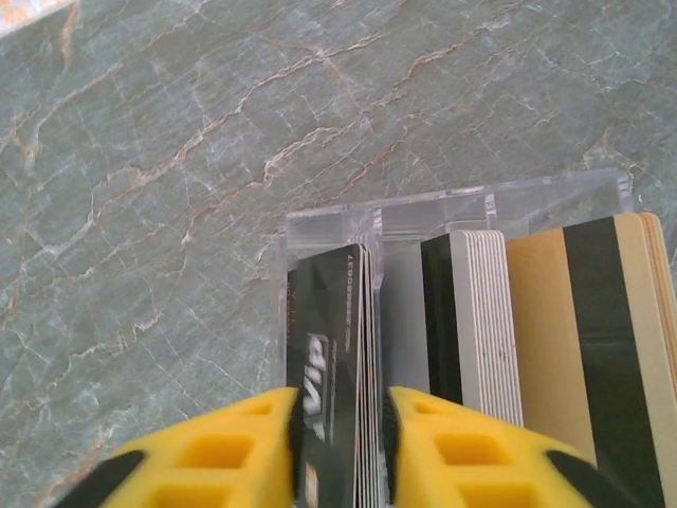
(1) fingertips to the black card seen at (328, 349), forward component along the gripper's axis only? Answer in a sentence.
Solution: Projected onto the approach axis, the distance from the fingertips to the black card seen at (328, 349) comes to 3.8 centimeters.
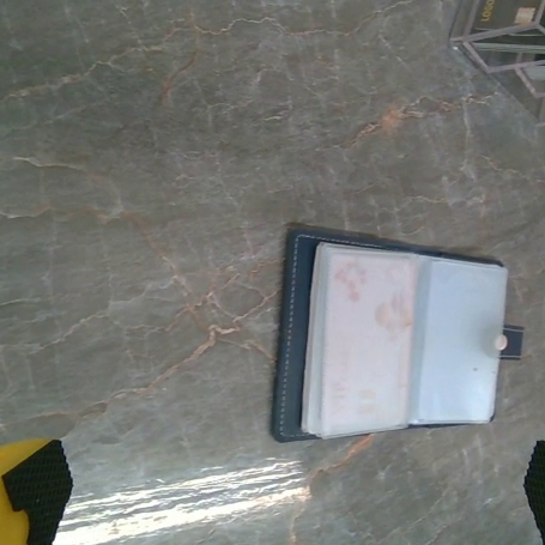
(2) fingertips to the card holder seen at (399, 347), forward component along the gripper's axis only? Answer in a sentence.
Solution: Projected onto the approach axis, the distance from the fingertips to the card holder seen at (399, 347) comes to 14.7 centimeters.
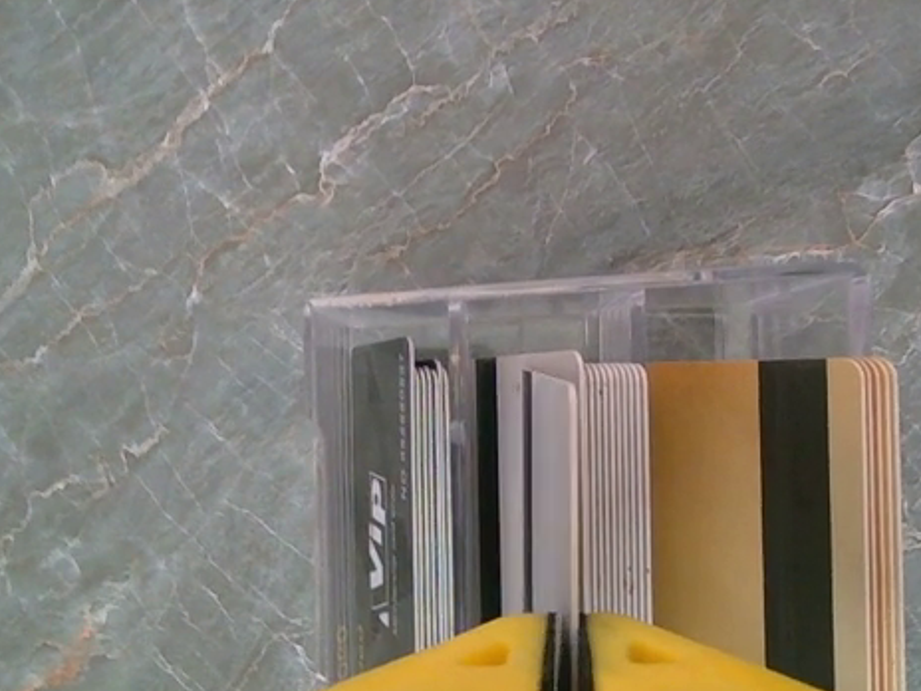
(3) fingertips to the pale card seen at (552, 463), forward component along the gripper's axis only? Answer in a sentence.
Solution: Projected onto the approach axis, the distance from the fingertips to the pale card seen at (552, 463) comes to 2.8 centimeters.
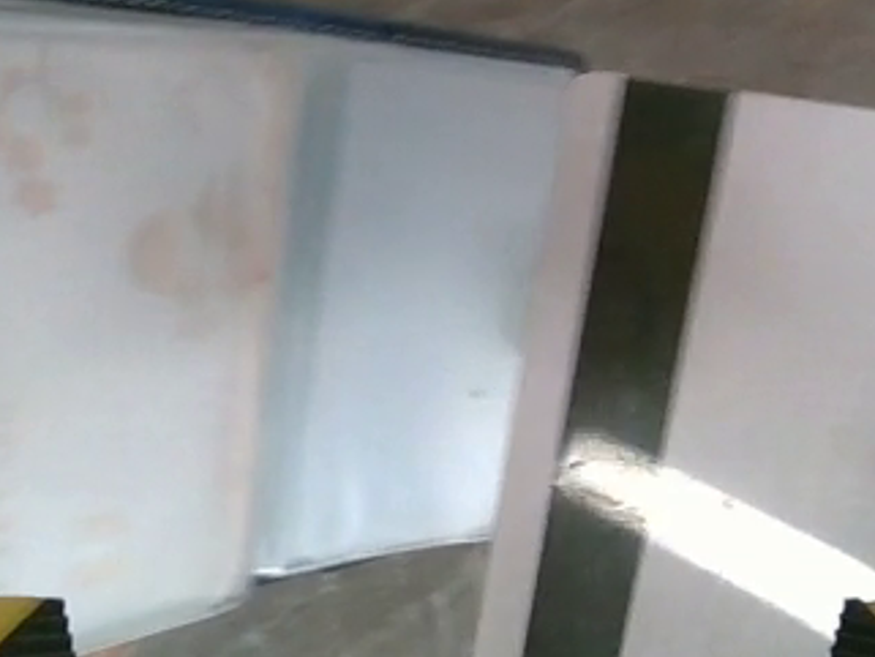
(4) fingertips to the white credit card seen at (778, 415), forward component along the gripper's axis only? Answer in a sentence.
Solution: Projected onto the approach axis, the distance from the fingertips to the white credit card seen at (778, 415) comes to 3.9 centimeters.
